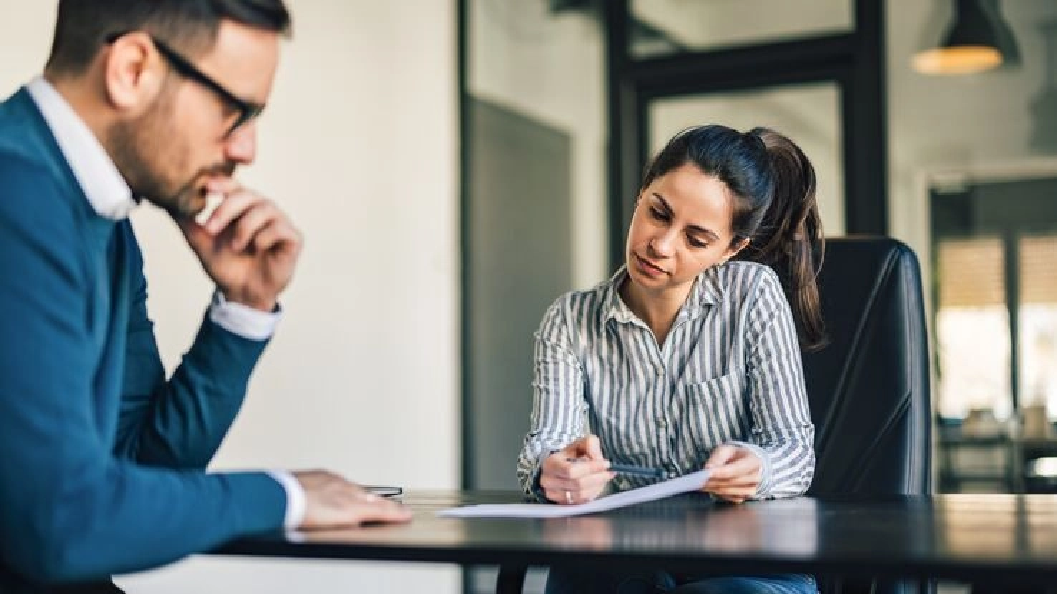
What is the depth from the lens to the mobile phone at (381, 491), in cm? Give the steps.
Opposite edges: (364, 488), (403, 489)
Real size parallel to the image plane ≈ 5.5 cm
Apparent size = √((403 − 364)² + (489 − 488)²) = 39 px
Focal length ≈ 1280 px
Distance = focal length × real size / apparent size = 1280 × 5.5 / 39 = 180.5 cm
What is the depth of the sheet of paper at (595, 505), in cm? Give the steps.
Opposite edges: (439, 515), (710, 476)
Real size parallel to the image plane ≈ 32.4 cm
Apparent size = √((710 − 439)² + (515 − 476)²) = 274 px
Distance = focal length × real size / apparent size = 1280 × 32.4 / 274 = 151.4 cm
